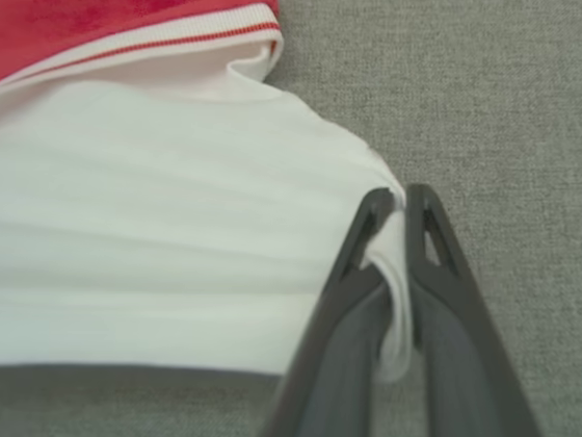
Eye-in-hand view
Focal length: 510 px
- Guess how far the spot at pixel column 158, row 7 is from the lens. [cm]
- The camera is 16.1cm from the spot at pixel column 158, row 7.
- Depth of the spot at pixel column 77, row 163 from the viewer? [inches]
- Maybe 5.5in.
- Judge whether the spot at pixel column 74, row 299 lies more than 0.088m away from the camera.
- Yes
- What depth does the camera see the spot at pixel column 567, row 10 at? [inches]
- The spot at pixel column 567, row 10 sits about 5.7in away.
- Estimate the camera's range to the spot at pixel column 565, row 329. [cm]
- Roughly 11.3cm.
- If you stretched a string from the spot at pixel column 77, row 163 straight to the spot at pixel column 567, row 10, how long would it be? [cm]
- 15.0cm
